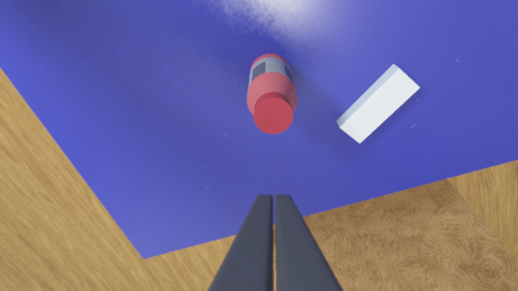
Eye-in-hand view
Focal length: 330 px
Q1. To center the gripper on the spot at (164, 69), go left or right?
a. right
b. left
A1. b.

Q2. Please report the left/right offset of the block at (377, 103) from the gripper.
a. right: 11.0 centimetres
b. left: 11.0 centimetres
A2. a.

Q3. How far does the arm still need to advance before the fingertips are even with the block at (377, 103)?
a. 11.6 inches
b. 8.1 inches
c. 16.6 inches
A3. b.

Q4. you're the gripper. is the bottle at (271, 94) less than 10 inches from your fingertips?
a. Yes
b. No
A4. a.

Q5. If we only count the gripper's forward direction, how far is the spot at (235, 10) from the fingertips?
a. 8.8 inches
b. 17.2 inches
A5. a.

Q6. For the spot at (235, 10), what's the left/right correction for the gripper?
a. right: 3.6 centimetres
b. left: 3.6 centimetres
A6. b.

